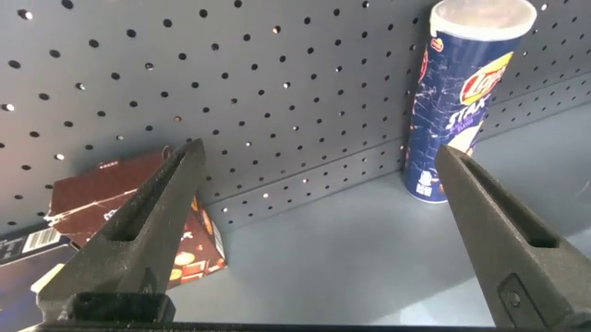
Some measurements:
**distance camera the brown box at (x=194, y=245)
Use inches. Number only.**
10.9

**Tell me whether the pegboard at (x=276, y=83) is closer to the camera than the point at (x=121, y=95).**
no

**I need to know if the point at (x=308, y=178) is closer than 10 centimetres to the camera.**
no

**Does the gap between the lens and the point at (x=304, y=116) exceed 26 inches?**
no

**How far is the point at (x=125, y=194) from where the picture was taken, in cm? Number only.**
20.5

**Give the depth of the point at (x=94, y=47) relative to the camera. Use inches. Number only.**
7.3

